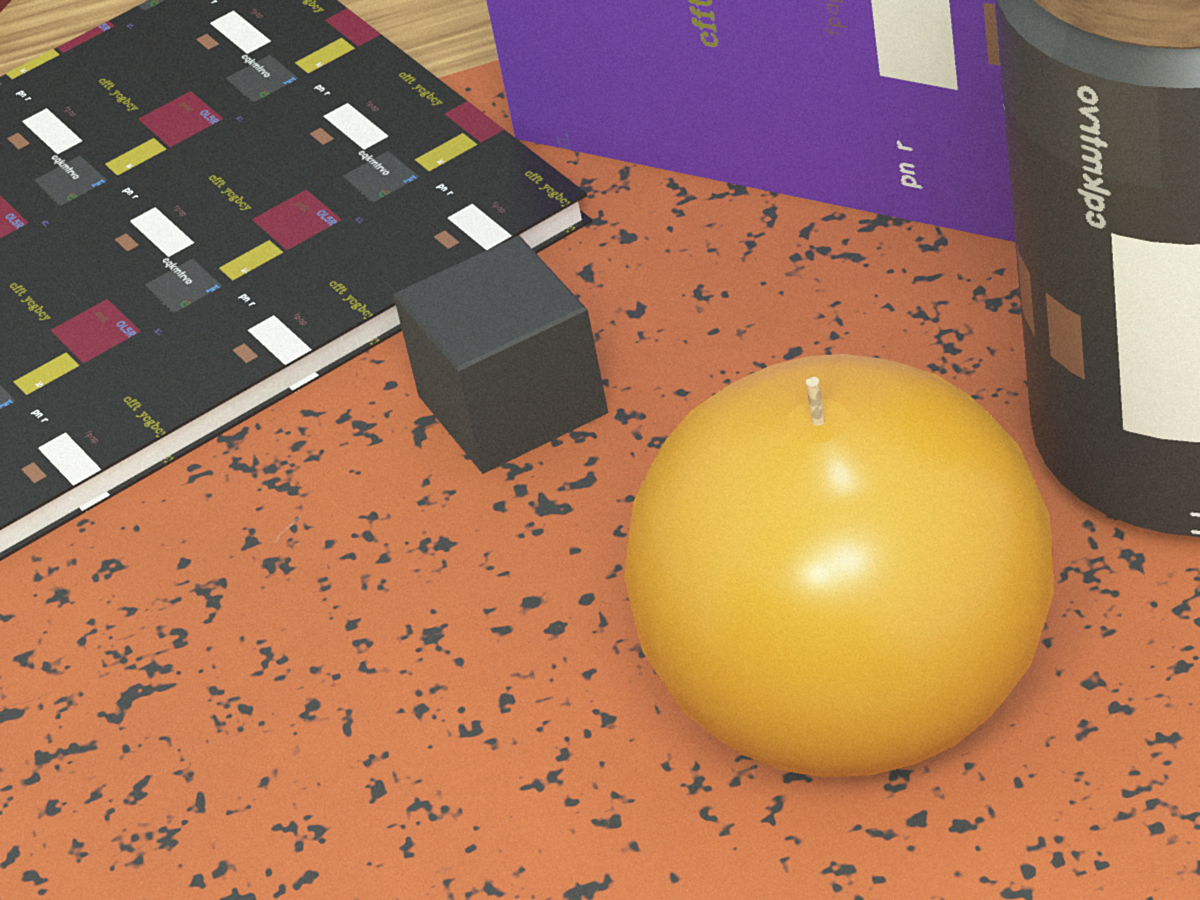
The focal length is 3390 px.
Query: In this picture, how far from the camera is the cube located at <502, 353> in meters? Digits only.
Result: 0.741
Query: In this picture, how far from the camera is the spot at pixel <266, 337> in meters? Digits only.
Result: 0.791
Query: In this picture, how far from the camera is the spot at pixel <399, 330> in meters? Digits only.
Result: 0.799
